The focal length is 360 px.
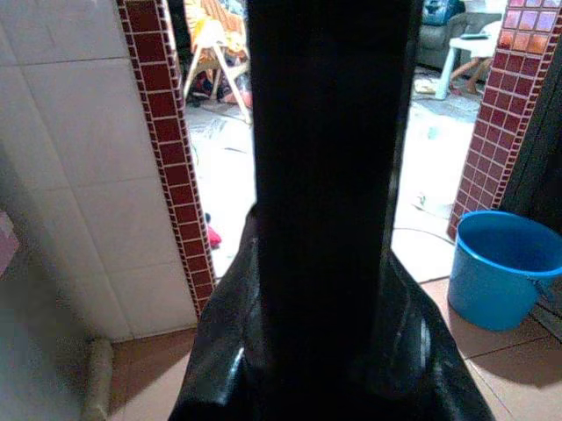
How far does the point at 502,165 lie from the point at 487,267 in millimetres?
335

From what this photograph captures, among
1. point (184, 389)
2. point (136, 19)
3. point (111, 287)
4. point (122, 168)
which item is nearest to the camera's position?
point (184, 389)

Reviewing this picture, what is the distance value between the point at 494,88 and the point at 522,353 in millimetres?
727

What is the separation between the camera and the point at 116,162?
73.4cm

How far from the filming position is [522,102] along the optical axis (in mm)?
930

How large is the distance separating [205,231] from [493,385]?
2.592ft

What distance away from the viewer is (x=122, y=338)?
39.56 inches

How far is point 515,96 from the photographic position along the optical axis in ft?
3.126

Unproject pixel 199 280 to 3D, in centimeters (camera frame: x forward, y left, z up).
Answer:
(94.1, 21.7, -18.8)

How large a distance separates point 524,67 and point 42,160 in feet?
3.755

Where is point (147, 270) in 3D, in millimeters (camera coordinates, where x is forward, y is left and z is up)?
(899, 340, -156)

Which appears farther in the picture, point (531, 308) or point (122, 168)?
point (531, 308)

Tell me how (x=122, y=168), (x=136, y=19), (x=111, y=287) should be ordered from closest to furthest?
(x=136, y=19), (x=122, y=168), (x=111, y=287)

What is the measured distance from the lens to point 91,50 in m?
0.616

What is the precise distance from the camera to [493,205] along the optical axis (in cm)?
108.8

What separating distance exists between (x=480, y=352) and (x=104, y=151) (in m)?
1.027

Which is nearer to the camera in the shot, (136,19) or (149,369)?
(136,19)

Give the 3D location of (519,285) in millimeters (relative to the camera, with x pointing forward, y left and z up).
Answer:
(859, -572, -186)

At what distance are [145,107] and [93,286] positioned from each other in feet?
1.588

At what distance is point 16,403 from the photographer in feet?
1.932

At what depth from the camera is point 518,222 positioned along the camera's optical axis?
1.012m

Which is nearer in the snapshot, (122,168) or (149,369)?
(122,168)

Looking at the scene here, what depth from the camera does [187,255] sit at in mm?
891
